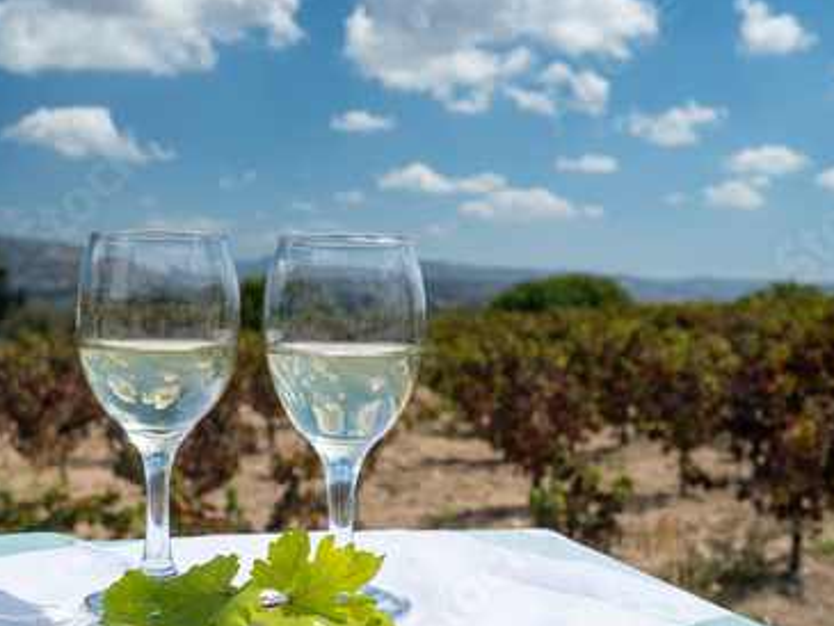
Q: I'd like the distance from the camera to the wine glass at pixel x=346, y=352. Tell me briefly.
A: Maybe 71 centimeters.
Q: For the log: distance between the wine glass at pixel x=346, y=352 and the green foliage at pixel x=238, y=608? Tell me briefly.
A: Around 14 centimeters, point to point.
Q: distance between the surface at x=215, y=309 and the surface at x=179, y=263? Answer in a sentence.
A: I'd say 3 centimeters.
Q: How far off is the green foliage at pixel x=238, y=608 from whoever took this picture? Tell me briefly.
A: About 65 centimeters.
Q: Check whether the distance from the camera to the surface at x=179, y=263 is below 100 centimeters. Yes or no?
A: Yes.
